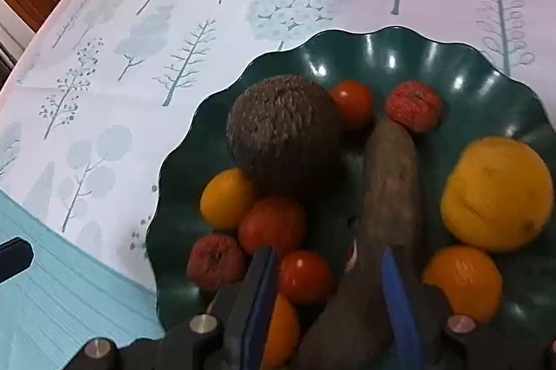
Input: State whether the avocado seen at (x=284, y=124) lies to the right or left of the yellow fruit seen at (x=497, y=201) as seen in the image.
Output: Left.
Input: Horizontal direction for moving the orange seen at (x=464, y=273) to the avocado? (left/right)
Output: Left.
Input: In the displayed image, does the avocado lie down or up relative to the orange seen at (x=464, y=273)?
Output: Up.
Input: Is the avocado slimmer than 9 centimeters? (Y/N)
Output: Y.
